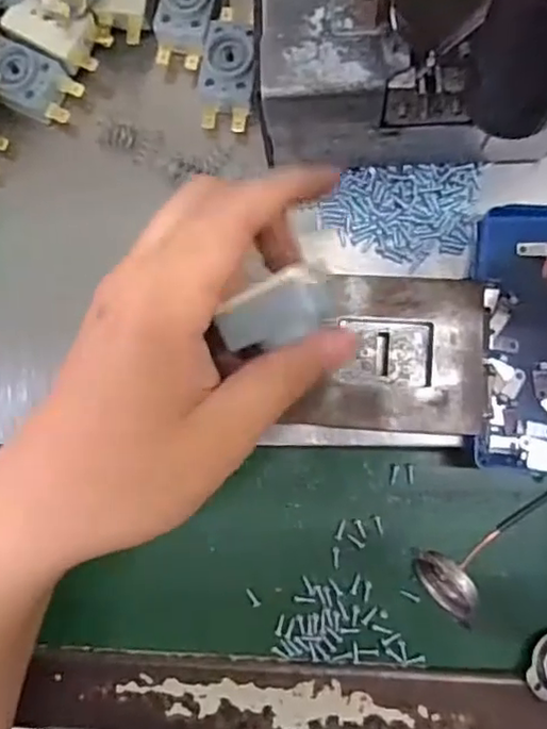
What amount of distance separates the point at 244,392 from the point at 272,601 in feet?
0.487

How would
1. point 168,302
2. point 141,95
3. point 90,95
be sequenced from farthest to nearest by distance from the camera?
point 141,95 > point 90,95 > point 168,302

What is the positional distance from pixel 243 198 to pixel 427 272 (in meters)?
0.124

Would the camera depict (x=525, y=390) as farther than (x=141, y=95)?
No

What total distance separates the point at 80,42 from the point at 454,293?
21.3 cm

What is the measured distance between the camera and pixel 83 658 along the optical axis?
1.055 ft

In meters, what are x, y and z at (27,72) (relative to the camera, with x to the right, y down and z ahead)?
(-0.119, -0.140, 0.311)

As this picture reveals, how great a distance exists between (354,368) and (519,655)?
15.4cm

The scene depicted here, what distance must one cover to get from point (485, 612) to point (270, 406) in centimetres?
17.2

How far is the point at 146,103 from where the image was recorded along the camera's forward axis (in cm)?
36.4

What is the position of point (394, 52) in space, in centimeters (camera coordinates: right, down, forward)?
(4.2, -11.0, 23.4)

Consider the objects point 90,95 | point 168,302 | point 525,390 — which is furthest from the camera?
point 90,95

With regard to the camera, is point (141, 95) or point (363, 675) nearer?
point (363, 675)

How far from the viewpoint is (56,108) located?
1.050 feet

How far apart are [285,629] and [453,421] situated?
13.0 centimetres

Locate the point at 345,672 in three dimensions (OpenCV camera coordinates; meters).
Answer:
(0.033, 0.144, 0.313)

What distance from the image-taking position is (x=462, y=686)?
309 mm

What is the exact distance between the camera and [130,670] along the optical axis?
320 mm

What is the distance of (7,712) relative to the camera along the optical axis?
0.890ft

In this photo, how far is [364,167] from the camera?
0.306m

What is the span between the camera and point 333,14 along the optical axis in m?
0.237

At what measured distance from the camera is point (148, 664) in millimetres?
321

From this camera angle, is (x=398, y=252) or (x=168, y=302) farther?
(x=398, y=252)
